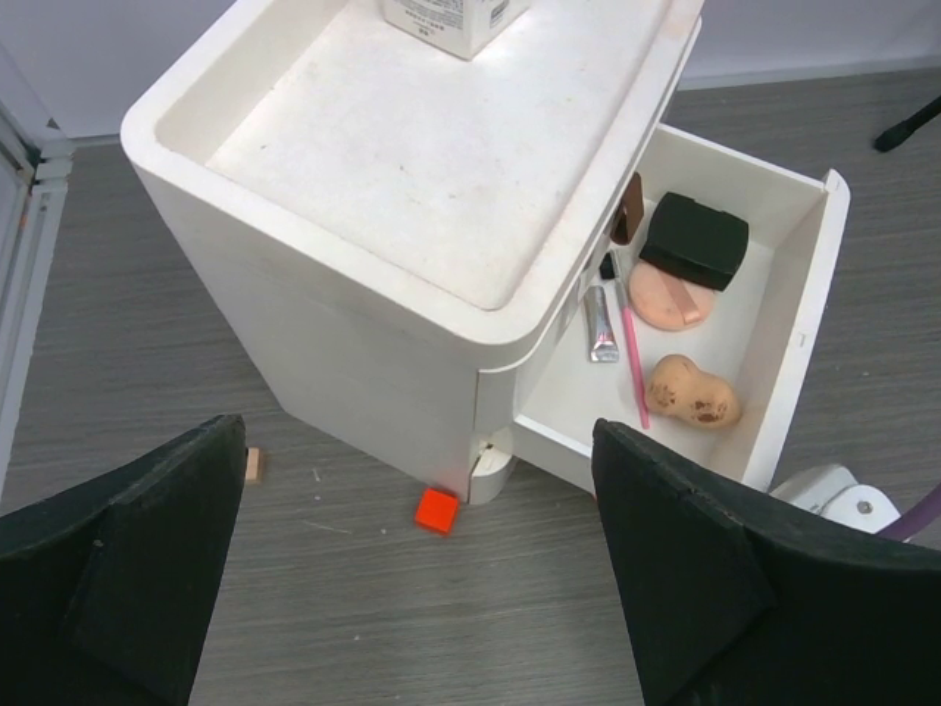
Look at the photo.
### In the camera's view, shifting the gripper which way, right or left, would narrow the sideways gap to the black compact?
Right

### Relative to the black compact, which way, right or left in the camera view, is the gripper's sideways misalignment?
Left

